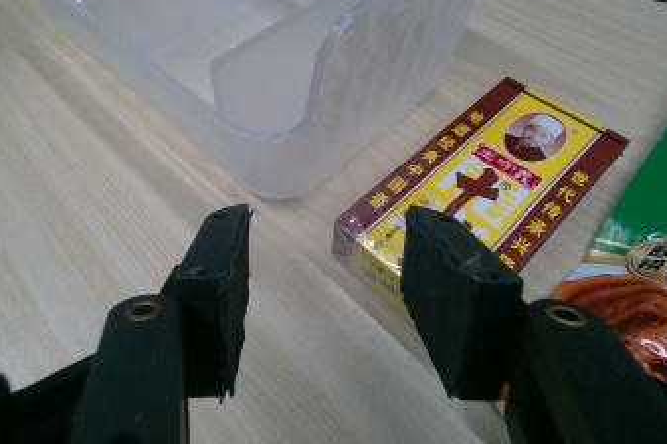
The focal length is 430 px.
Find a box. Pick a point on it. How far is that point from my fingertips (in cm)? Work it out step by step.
Where the fingertips would meet: at (318, 231), depth: about 11.2 cm
Box: at (499, 181), depth: about 16.9 cm
Forward = object depth - fingertip depth = 16.9 - 11.2 = 5.7 cm
Right of the fingertips: about 7.6 cm
Down from the fingertips: about -1.6 cm
Distance = sqrt(forward^2 + right^2 + down^2) = sqrt(5.7^2 + 7.6^2 + (-1.6)^2) = 9.6 cm
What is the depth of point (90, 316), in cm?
16.5
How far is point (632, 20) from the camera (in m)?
0.266
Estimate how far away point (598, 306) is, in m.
0.157
